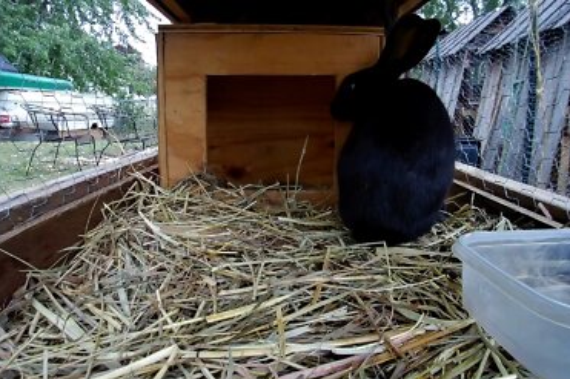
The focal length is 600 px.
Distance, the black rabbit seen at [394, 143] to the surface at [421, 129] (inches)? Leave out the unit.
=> 2.1
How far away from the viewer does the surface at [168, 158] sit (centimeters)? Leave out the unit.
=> 110.3
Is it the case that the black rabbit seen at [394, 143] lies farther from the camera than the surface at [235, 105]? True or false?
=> False
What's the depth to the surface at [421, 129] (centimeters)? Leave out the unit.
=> 99.9
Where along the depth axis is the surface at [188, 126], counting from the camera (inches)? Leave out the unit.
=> 43.0
